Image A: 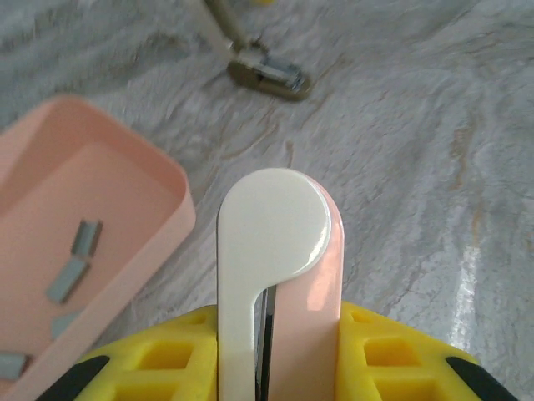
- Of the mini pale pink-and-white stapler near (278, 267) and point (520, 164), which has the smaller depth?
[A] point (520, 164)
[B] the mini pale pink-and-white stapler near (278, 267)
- [B]
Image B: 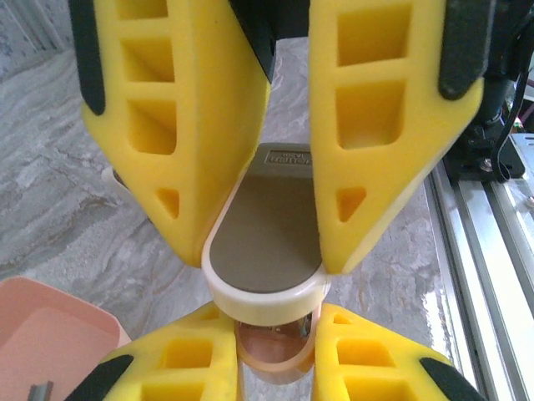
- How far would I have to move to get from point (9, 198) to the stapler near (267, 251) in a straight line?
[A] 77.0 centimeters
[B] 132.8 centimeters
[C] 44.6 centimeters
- [C]
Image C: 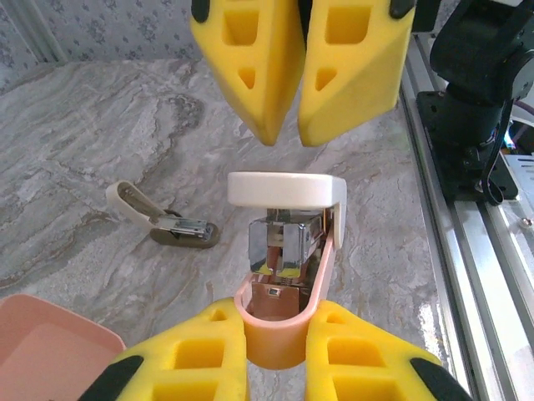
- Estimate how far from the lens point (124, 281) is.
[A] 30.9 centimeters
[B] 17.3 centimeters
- [A]
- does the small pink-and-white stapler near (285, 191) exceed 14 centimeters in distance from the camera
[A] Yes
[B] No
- [B]
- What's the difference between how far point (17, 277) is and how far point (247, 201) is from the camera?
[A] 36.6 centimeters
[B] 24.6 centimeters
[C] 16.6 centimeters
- [B]
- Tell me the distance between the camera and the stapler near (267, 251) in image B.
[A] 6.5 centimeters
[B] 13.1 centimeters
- [A]
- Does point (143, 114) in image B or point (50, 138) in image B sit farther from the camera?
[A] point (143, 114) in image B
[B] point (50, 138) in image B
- [B]
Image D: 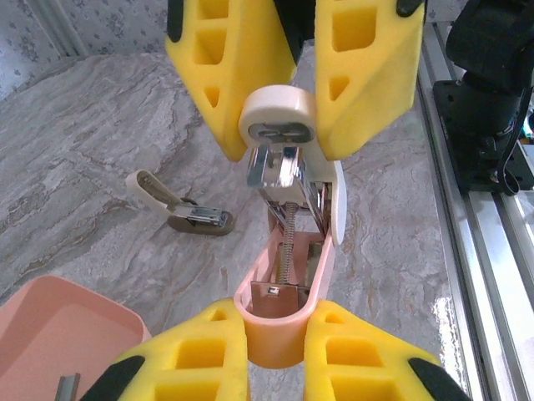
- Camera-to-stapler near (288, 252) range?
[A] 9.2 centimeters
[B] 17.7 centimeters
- [A]
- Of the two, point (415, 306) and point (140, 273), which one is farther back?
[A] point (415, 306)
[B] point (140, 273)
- [B]
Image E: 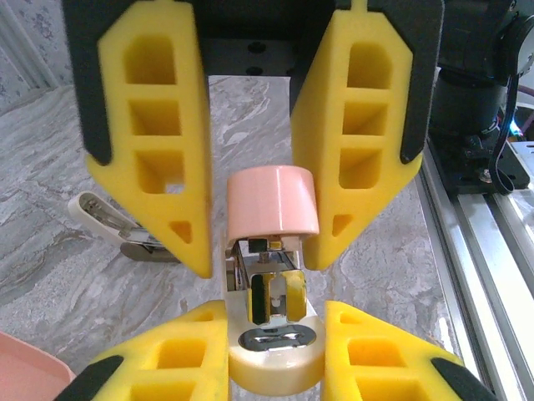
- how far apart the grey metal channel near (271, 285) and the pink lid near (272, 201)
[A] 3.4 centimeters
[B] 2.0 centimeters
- [B]
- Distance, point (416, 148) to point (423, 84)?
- 1.5 centimeters
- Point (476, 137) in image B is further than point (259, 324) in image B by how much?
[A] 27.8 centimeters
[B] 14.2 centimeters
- [A]
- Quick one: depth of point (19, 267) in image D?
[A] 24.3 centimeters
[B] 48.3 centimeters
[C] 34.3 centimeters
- [C]
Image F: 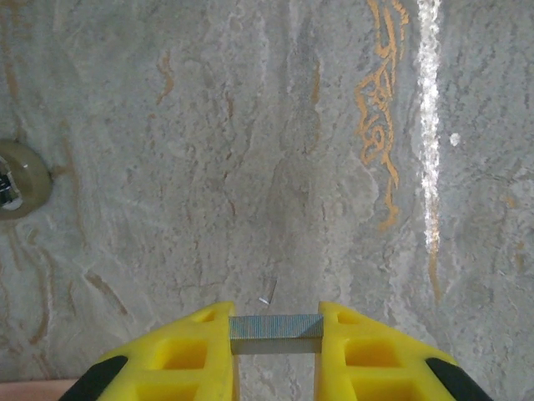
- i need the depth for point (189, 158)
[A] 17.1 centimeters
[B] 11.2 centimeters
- [B]
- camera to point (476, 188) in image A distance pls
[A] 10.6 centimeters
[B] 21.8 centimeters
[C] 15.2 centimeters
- [B]
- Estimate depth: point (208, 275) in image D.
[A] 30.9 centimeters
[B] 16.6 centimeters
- [A]
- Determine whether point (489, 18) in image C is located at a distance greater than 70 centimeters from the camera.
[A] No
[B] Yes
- [A]
